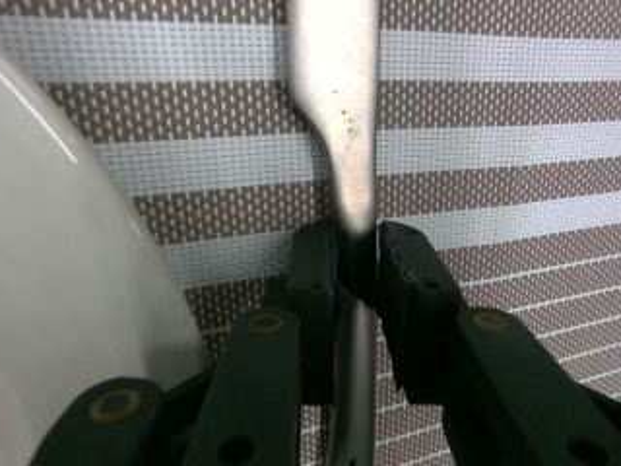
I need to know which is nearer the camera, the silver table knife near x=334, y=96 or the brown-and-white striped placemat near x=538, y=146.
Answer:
Pretty sure it's the silver table knife.
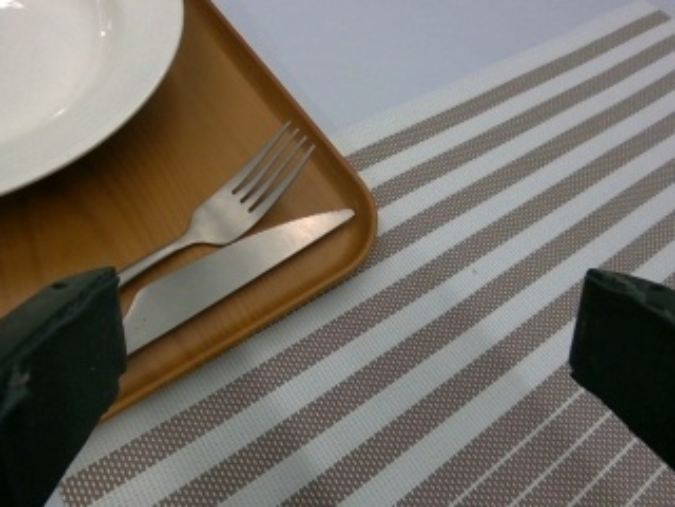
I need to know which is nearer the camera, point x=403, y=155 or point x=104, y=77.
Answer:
Pretty sure it's point x=104, y=77.
